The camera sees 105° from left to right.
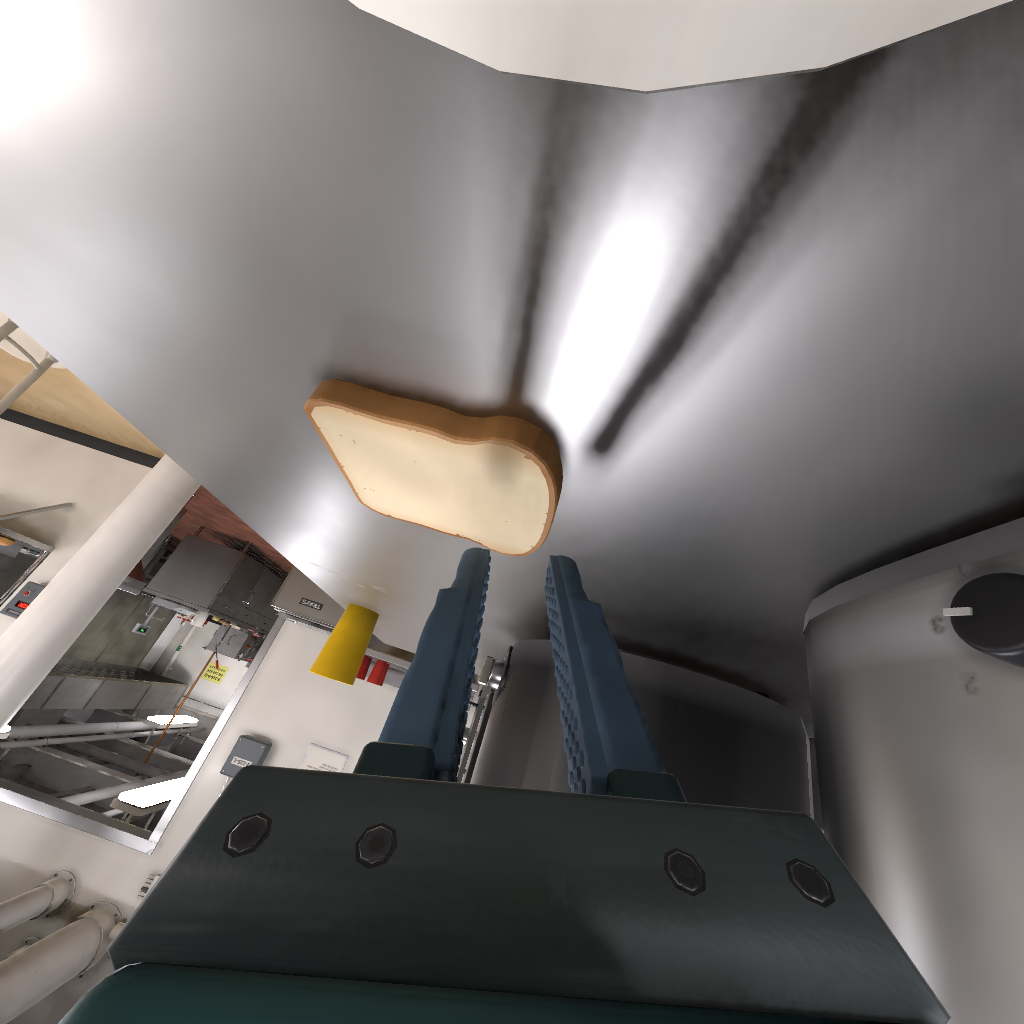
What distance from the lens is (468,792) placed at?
0.175ft

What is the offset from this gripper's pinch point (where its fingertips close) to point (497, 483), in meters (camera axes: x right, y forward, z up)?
(-0.009, 0.004, 0.037)

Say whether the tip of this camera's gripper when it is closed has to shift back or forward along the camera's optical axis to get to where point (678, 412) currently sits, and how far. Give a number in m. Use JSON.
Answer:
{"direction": "back", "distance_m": 0.041}

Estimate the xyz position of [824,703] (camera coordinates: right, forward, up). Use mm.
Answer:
(132, 165, -81)

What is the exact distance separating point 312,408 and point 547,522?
0.11 meters

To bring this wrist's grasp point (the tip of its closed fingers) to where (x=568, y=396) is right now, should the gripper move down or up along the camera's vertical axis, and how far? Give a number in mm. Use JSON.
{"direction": "up", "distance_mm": 64}

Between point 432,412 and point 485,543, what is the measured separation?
0.10m

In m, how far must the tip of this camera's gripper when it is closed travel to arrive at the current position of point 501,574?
0.15

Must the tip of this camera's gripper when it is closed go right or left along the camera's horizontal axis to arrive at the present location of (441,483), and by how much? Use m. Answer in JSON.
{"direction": "left", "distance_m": 0.036}

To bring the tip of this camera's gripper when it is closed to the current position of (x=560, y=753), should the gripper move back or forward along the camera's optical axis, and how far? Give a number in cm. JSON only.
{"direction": "forward", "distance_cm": 16.3}

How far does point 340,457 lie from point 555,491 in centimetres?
10.8

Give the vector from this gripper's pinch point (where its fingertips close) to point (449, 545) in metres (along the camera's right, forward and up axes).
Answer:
(-0.049, 0.125, 0.000)

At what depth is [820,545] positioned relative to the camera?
0.16 m

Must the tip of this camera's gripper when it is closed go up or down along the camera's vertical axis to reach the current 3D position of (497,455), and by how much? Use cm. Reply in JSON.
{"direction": "up", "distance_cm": 4.7}

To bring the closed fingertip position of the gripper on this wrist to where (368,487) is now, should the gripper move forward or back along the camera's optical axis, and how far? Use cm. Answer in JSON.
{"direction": "forward", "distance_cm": 4.7}

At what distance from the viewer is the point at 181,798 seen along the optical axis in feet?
7.23

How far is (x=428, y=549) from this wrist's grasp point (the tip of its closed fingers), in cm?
16.3

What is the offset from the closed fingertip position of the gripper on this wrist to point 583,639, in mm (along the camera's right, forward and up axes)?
(17, -60, -10)

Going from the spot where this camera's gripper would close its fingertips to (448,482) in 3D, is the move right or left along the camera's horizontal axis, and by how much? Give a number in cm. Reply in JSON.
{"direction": "left", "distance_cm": 3.2}

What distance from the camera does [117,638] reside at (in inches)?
253.49
